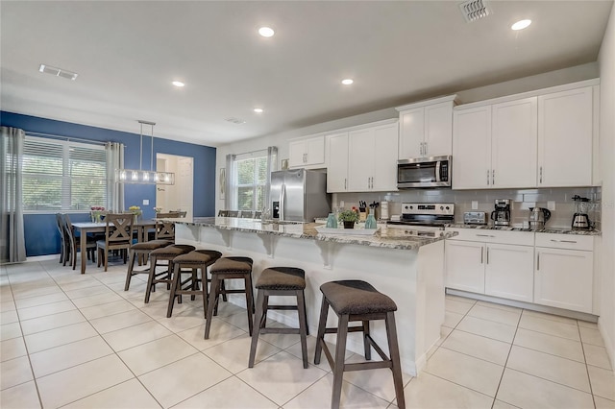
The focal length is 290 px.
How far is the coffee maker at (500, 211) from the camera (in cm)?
344.9
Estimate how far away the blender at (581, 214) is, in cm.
301.8
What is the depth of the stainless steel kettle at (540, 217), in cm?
325.0
